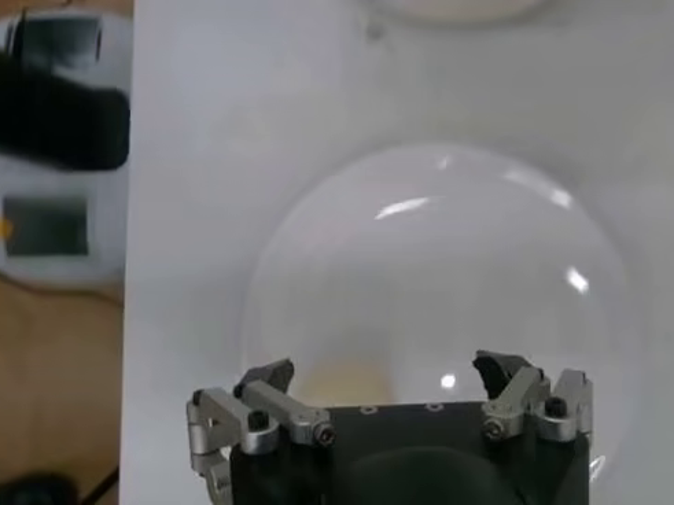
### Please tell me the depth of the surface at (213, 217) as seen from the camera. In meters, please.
Roughly 0.39 m.

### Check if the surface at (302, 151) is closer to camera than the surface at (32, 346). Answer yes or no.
Yes

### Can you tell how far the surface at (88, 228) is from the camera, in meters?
Estimated at 0.96 m.

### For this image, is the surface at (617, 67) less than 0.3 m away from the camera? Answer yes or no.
No

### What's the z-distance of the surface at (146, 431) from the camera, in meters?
It's about 0.37 m away.

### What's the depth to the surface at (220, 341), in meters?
Its depth is about 0.38 m.

